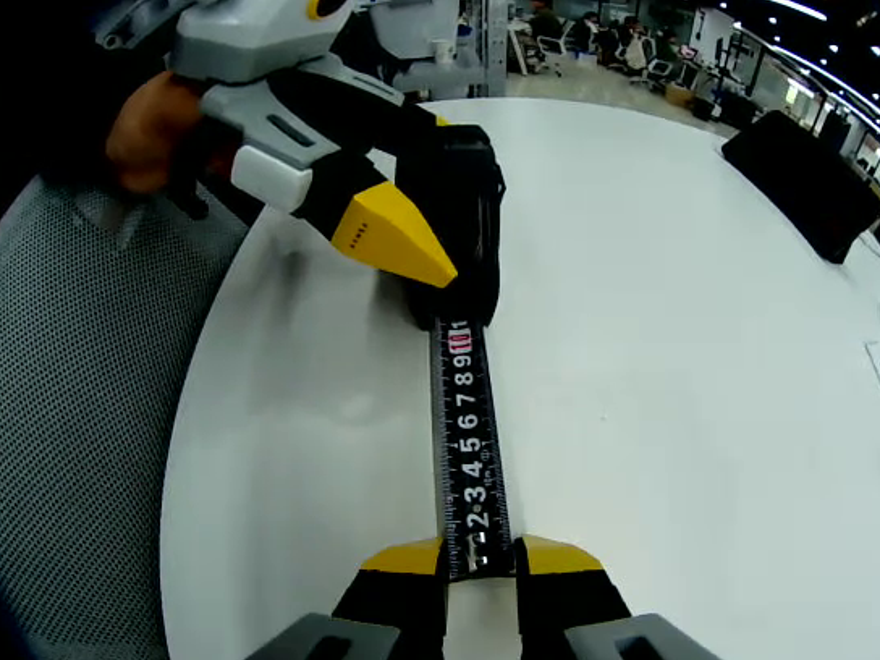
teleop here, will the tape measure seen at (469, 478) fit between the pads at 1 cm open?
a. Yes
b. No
b

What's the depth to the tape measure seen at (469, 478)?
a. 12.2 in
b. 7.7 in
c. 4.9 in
c

